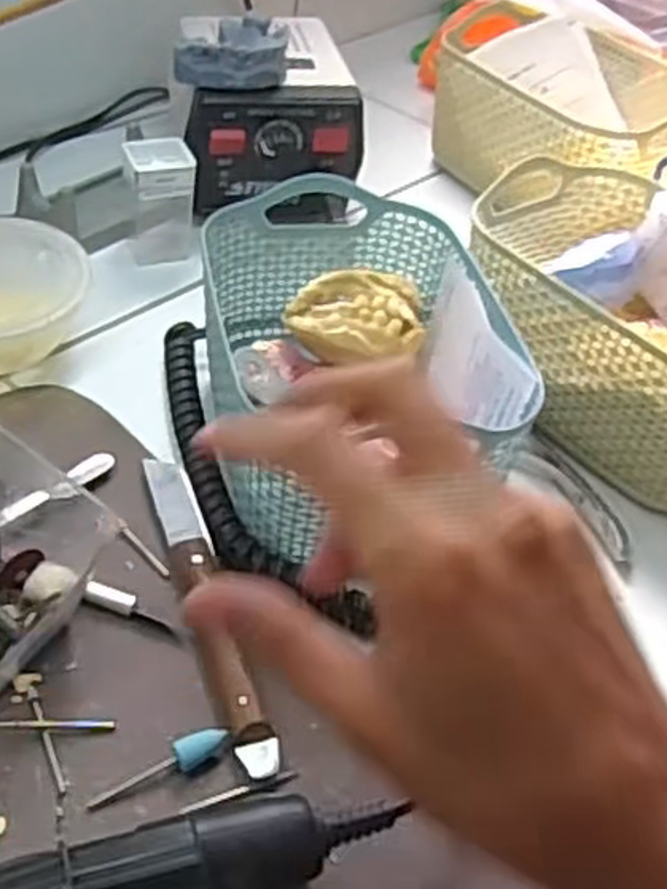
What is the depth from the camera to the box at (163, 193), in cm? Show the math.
Edge pixels: (157, 138), (169, 263)
Actual size across the view ≈ 7.1 cm
Size in the image = √((169 − 157)² + (263 − 138)²) = 126 px
Focal length ≈ 1030 px
Distance = focal length × actual size / size in the image = 1030 × 7.1 / 126 = 58.0 cm
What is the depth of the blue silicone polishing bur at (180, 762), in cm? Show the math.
Edge pixels: (88, 802), (225, 754)
Actual size across the view ≈ 4.8 cm
Size in the image = √((225 − 88)² + (802 − 754)²) = 145 px
Distance = focal length × actual size / size in the image = 1030 × 4.8 / 145 = 34.1 cm
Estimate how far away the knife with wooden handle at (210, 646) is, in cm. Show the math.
Edge pixels: (156, 459), (265, 781)
Actual size across the view ≈ 13.2 cm
Size in the image = √((265 − 156)² + (781 − 459)²) = 340 px
Distance = focal length × actual size / size in the image = 1030 × 13.2 / 340 = 40.0 cm
